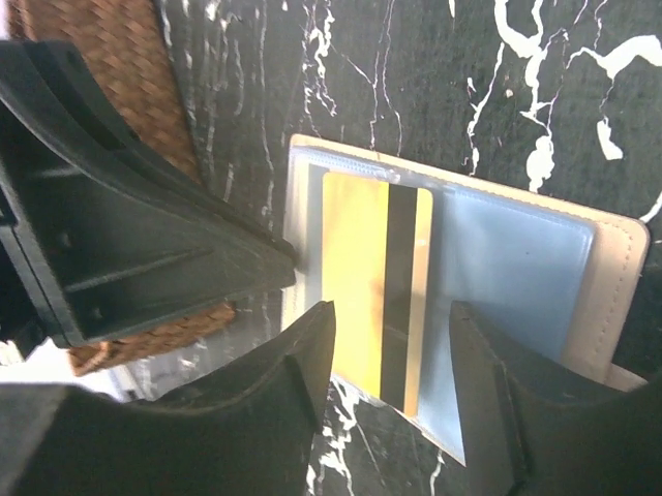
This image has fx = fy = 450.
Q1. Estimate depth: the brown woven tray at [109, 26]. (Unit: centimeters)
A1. About 29.7 cm.

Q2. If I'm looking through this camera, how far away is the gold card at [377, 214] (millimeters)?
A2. About 167 mm.

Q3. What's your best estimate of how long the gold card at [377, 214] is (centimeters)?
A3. About 8.5 cm.

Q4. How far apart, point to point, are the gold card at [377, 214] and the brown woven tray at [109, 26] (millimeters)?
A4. About 266 mm.

